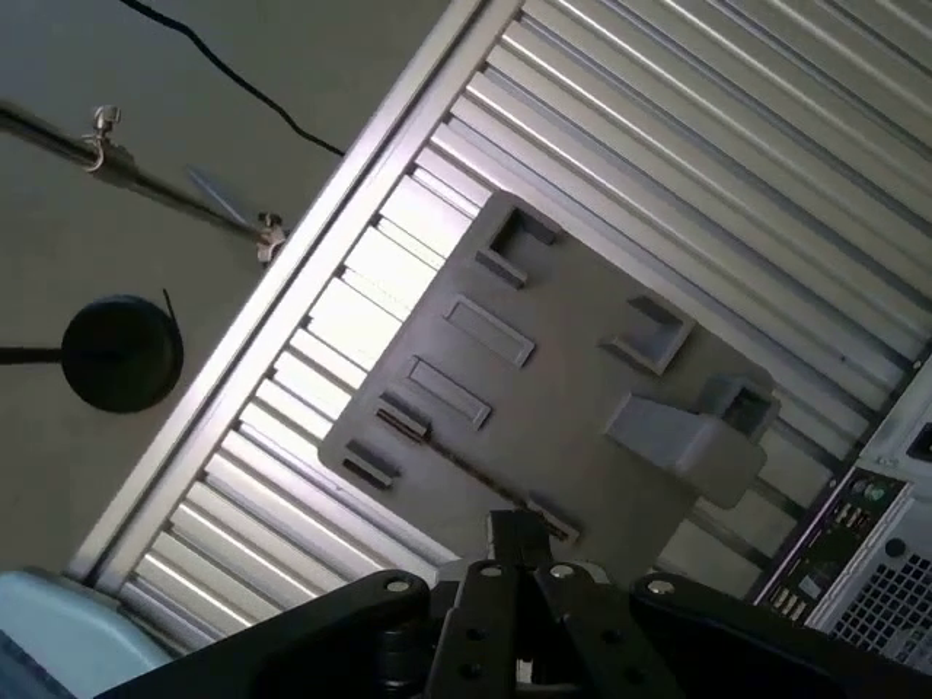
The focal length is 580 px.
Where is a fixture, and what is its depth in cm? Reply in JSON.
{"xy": [583, 364], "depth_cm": 35.9}
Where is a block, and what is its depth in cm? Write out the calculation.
Pixel: (686, 436)
Opposite edges: (668, 472), (706, 413)
Apparent size = √((706 − 668)² + (472 − 413)²) = 70 px
Real size ≈ 2.8 cm
Distance = focal length × real size ÷ apparent size = 580 × 2.8 ÷ 70 = 23.2 cm
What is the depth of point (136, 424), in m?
1.17
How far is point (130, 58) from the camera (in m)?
1.15
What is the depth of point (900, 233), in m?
0.36
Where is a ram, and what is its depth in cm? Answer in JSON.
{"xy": [481, 478], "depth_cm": 35.5}
